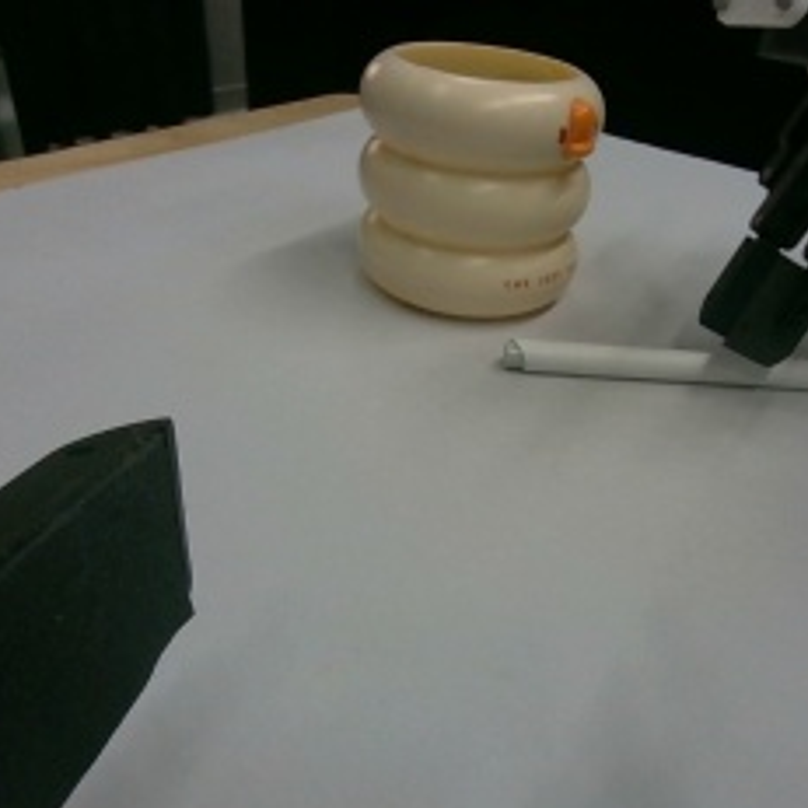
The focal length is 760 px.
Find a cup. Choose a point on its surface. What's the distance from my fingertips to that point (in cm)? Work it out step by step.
Where the fingertips would meet: pixel (551, 470), depth ≈ 11.4 cm
Cup: pixel (484, 113), depth ≈ 28.4 cm
Ahead = object depth - fingertip depth = 28.4 - 11.4 = 17.0 cm
Right of the fingertips ≈ -1.0 cm
Down from the fingertips ≈ -12.3 cm
Distance = √(ahead² + right² + down²) = √(17.0² + (-1.0)² + (-12.3)²) = 21.0 cm
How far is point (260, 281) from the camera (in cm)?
35.0
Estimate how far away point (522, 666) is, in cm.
19.3
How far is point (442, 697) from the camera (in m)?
0.183
